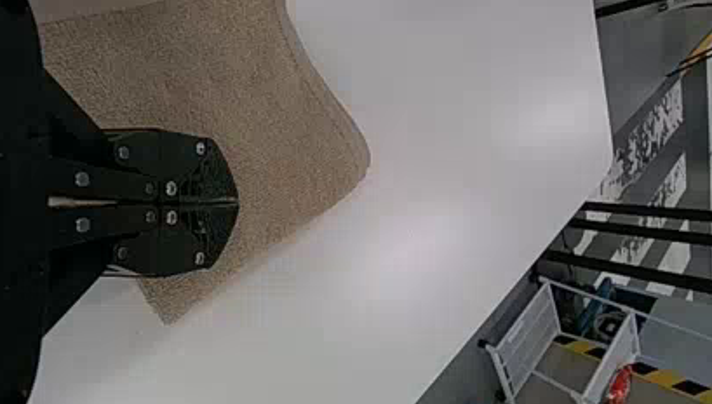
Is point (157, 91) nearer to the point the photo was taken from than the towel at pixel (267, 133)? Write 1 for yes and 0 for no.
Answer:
1
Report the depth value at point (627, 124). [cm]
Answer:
I'd say 271.4cm.
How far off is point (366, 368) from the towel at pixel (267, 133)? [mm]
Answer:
Best guess: 238mm.
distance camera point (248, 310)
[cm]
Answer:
Point (248, 310) sits about 28.6cm away.
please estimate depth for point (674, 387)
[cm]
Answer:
Depth: 173.5cm.
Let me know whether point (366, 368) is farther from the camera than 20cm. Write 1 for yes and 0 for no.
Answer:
1
